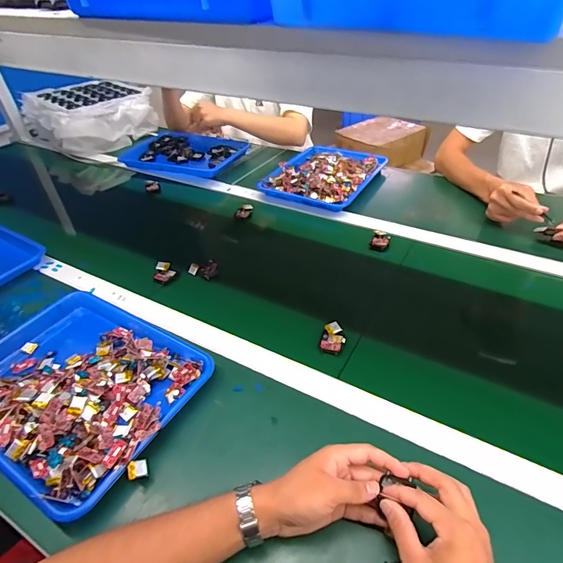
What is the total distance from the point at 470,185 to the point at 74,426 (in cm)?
89.9

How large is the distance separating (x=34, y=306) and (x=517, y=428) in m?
0.807

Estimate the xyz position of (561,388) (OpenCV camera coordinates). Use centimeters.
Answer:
(71.7, 27.5, 93.1)

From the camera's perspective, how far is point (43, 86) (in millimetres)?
1293

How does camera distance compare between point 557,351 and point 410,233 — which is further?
point 557,351

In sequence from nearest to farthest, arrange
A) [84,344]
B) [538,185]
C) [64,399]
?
[64,399] < [84,344] < [538,185]

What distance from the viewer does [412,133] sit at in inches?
90.55

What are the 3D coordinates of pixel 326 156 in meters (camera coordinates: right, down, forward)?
(0.126, -0.348, 1.057)

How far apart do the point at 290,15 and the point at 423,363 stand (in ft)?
1.607

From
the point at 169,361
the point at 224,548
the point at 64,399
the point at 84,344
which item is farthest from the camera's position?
the point at 84,344

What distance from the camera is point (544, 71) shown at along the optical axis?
229 millimetres

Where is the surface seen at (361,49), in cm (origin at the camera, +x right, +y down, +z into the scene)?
(5.9, -16.9, 27.9)

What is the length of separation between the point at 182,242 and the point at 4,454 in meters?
0.922

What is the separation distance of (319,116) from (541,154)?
1805mm

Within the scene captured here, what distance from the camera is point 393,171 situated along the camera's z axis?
1026mm

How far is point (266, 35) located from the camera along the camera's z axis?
307 millimetres

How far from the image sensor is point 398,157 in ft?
7.726

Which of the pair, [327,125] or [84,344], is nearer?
[84,344]

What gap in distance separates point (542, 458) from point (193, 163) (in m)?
1.023

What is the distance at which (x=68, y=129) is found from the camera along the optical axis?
117.4 cm

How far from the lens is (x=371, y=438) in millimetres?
466

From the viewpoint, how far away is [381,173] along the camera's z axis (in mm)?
1027

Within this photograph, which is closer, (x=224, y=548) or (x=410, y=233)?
(x=224, y=548)
